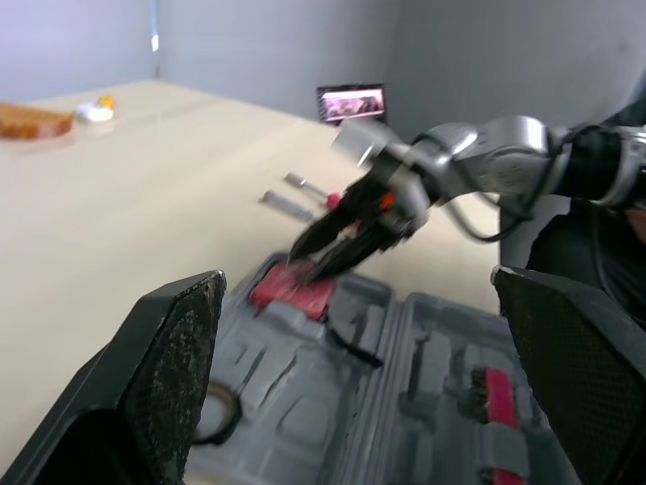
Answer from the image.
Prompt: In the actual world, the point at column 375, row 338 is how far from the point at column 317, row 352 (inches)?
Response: Looks like 1.8 in.

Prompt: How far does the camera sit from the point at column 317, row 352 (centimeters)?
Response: 27.9 cm.

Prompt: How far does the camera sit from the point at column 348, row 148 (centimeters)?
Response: 32.3 cm or so.

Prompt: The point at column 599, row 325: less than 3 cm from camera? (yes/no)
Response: No

